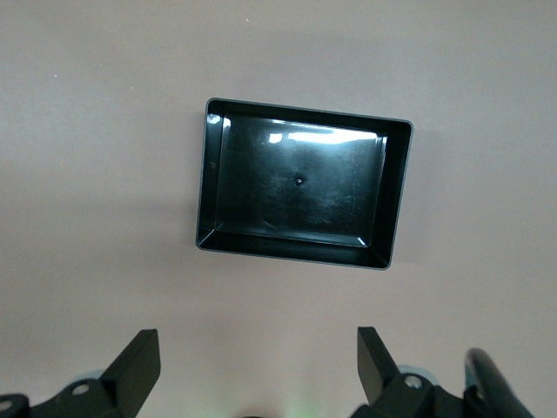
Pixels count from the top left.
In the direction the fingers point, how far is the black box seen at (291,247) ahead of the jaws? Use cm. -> Approximately 44.3 centimeters.
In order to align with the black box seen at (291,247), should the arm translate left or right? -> Right, that's it.
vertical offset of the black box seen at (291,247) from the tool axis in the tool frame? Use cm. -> It's 5.9 centimeters down in the gripper's frame.
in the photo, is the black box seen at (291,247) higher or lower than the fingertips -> In the photo, the black box seen at (291,247) appears higher than the fingertips.
